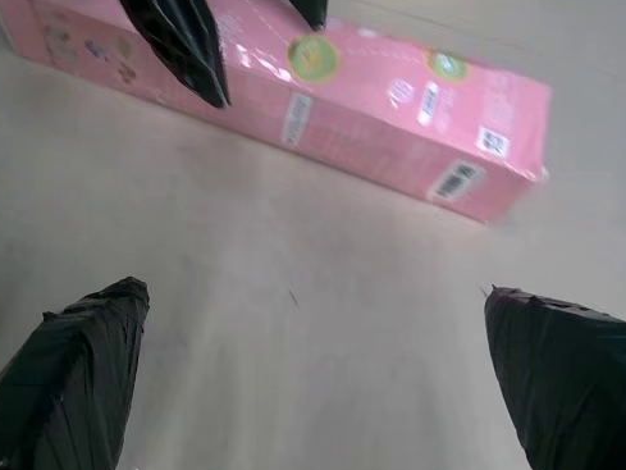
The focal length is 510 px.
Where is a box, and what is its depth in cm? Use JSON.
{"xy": [371, 121], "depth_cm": 20.1}
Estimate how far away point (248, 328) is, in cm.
18.6
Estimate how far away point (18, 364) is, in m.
0.065
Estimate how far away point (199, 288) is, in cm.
19.0
